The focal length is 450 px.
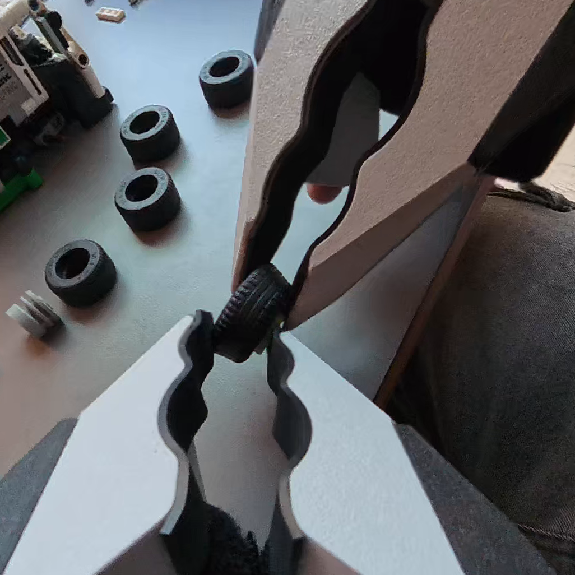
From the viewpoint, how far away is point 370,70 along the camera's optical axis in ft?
0.53

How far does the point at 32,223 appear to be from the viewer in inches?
9.65

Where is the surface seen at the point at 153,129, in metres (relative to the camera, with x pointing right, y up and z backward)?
(-0.070, 0.076, -0.245)

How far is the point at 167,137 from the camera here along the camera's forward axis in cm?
24.9

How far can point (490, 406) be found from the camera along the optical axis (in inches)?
11.86

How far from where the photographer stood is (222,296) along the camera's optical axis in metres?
0.19

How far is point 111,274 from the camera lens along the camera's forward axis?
20.5cm

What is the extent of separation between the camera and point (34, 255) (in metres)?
0.23

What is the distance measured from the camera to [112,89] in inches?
12.05

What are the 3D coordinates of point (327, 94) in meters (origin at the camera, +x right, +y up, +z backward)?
(0.010, 0.051, -0.142)

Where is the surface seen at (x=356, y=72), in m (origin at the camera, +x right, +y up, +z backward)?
(0.018, 0.058, -0.147)

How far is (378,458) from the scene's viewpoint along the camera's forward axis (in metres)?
0.08
